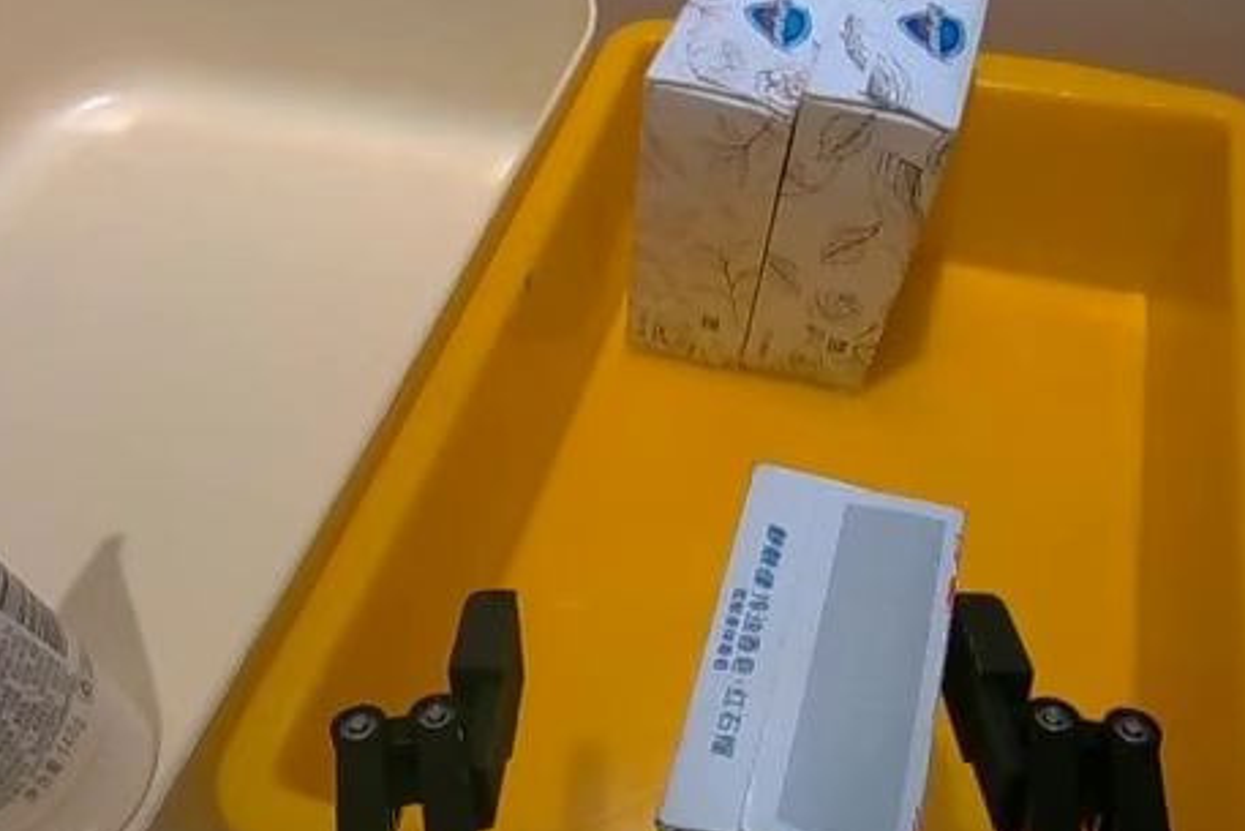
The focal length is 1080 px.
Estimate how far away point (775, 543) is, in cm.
16.8
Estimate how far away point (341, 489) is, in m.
0.209
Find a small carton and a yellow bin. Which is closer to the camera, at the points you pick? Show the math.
Small carton: at (878, 115), depth ≈ 23.4 cm
Yellow bin: at (1080, 366), depth ≈ 31.5 cm
Compare the depths: 23.4 < 31.5
Answer: small carton
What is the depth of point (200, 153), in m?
0.395
